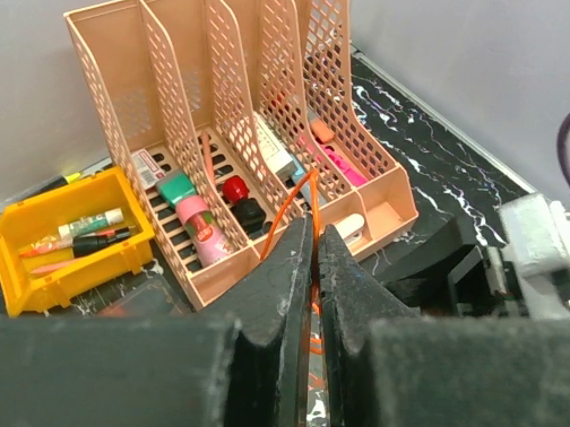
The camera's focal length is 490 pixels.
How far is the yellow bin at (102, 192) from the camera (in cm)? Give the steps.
True size ≈ 13.1 cm
Edge pixels: (51, 191), (86, 289)
Size in the image = √((86 − 51)² + (289 − 191)²) = 104 px
Depth = focal length × true size ÷ size in the image = 490 × 13.1 ÷ 104 = 61.7 cm
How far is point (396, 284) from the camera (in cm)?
32.2
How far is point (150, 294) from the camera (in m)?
0.609
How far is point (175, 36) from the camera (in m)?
0.622
